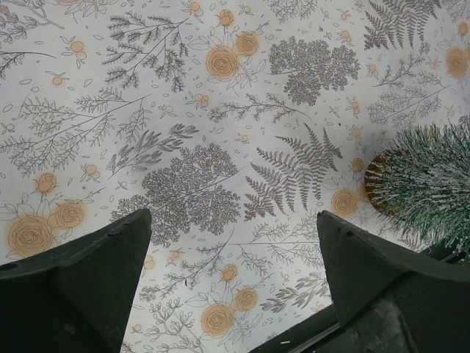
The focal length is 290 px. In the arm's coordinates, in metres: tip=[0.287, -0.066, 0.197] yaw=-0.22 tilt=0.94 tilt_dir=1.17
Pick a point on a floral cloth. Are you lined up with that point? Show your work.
Floral cloth: at (236, 118)
Going straight down, the gripper lands at: (194, 203)
Gap right in the picture ≈ 0.047 m
Gap up in the picture ≈ 0.102 m
Picture right, in the arm's axes = (cos(yaw), sin(yaw)) = (cos(-0.22), sin(-0.22)) = (0.976, -0.218)
Picture up, in the arm's axes = (-sin(yaw), cos(yaw)) = (0.218, 0.976)
Move = gap right × picture right + gap up × picture up = 0.047 × (0.976, -0.218) + 0.102 × (0.218, 0.976) = (0.068, 0.089) m
Goal = tip + move = (0.287, -0.066) + (0.068, 0.089) = (0.355, 0.023) m
Length of the move = √(0.068² + 0.089²) = 0.112 m
Lined up (within 0.02 m)? 0.112 ≥ 0.02, so no
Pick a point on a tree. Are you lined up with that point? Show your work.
Tree: at (420, 182)
Going straight down, the gripper lands at: (194, 203)
Gap right in the picture ≈ 0.218 m
Gap up in the picture ≈ 0.026 m
Picture right, in the arm's axes = (cos(yaw), sin(yaw)) = (cos(-0.22), sin(-0.22)) = (0.976, -0.218)
Picture up, in the arm's axes = (-sin(yaw), cos(yaw)) = (0.218, 0.976)
Move = gap right × picture right + gap up × picture up = 0.218 × (0.976, -0.218) + 0.026 × (0.218, 0.976) = (0.218, -0.022) m
Goal = tip + move = (0.287, -0.066) + (0.218, -0.022) = (0.505, -0.088) m
Length of the move = √(0.218² + (-0.022)²) = 0.219 m
Lined up (within 0.02 m)? 0.219 ≥ 0.02, so no
